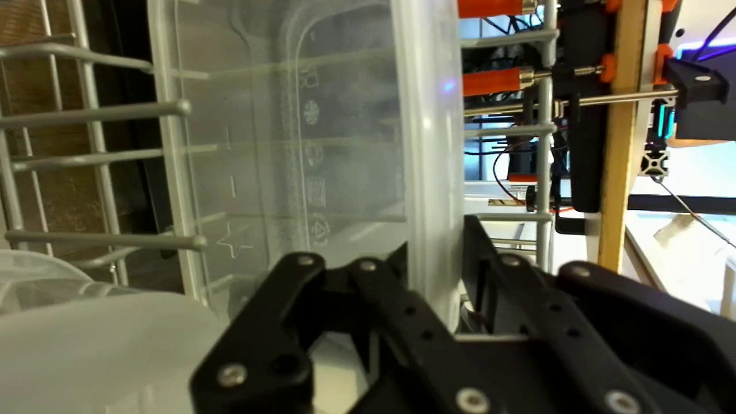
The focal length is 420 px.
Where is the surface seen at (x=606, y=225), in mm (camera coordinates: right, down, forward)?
(231, 16, 413)

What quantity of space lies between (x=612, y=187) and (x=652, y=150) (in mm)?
56

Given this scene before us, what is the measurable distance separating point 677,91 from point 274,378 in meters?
0.365

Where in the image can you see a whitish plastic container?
(103,351)

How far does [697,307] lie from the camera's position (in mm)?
104

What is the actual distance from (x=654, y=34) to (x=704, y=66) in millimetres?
49

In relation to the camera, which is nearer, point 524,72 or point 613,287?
point 613,287

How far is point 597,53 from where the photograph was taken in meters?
0.371

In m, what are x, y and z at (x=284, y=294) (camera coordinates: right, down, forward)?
(-0.022, 0.022, 0.110)

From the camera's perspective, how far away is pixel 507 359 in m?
0.090

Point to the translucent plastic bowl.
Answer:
(351, 155)

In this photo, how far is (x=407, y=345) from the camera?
85mm

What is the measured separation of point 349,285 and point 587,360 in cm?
6.4

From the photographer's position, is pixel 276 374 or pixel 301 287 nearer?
pixel 276 374

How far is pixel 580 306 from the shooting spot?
3.85 inches

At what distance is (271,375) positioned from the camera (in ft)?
0.290

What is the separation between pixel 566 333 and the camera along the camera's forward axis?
0.096m

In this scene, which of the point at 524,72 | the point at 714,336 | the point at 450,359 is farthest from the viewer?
the point at 524,72

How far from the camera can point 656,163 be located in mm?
412
